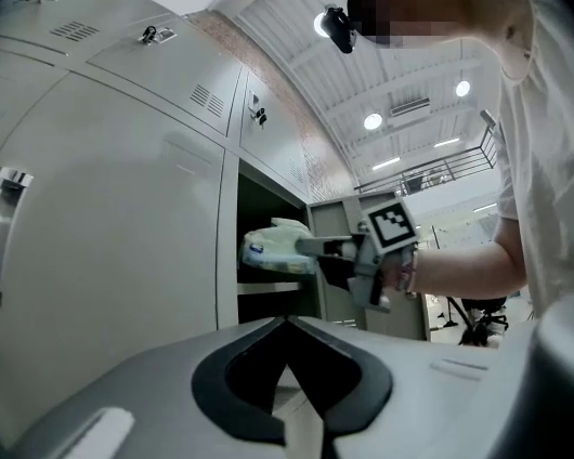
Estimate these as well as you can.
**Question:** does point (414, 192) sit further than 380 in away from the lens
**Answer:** No.

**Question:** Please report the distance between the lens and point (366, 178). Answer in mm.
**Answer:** Roughly 5213 mm.

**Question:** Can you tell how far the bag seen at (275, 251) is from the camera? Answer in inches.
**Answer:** Roughly 11.3 in.

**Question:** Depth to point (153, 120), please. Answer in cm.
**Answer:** Roughly 15.3 cm.

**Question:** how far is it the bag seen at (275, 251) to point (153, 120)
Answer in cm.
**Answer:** Roughly 27.1 cm.

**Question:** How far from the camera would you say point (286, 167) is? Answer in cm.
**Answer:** Roughly 42.8 cm.

